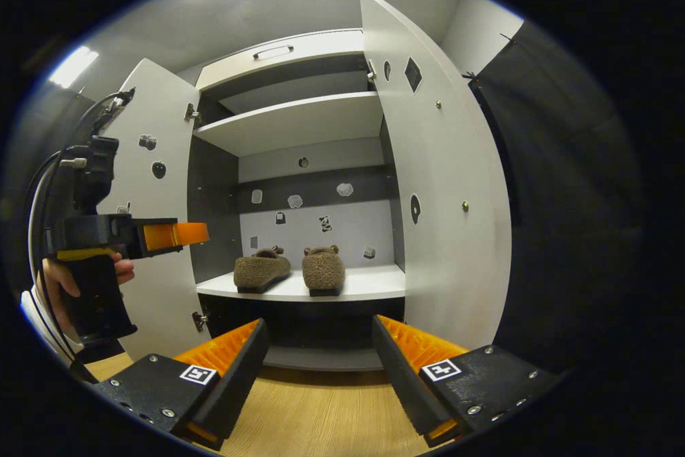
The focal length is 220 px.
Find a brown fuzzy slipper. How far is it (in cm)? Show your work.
Position in the image: (323, 264)
Edge pixels: (302, 272), (344, 269)
Apparent span = √((344 - 302)² + (272 - 269)²) = 42 px
Physical span ≈ 7.7 cm
Distance from the camera = focal length × physical span / apparent span = 220 × 7.7 / 42 = 40.3 cm
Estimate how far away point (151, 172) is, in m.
0.33
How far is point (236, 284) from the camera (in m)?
0.41
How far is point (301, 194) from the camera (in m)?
0.70
